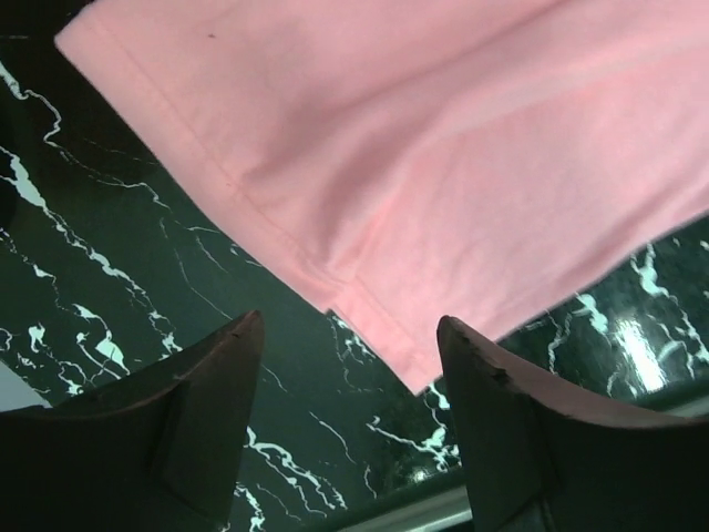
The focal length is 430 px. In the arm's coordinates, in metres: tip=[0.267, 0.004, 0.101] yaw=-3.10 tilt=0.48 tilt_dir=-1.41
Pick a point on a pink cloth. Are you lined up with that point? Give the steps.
Pink cloth: at (422, 160)
Spot straight below the gripper: (362, 244)
Offset right in the image: about 0.029 m
Offset up in the image: about 0.044 m
Image right, in the arm's axes = (cos(yaw), sin(yaw)) = (cos(-3.10), sin(-3.10)) = (-0.999, -0.042)
Image up, in the arm's axes = (-sin(yaw), cos(yaw)) = (0.042, -0.999)
Move = offset right * image right + offset up * image up = 0.029 * (-0.999, -0.042) + 0.044 * (0.042, -0.999) = (-0.027, -0.045) m
New position = tip + move = (0.267, 0.004) + (-0.027, -0.045) = (0.240, -0.041) m
Length of the move = sqrt((-0.027)^2 + (-0.045)^2) = 0.052 m
Lined up (within 0.02 m)? 0.052 >= 0.02, so no
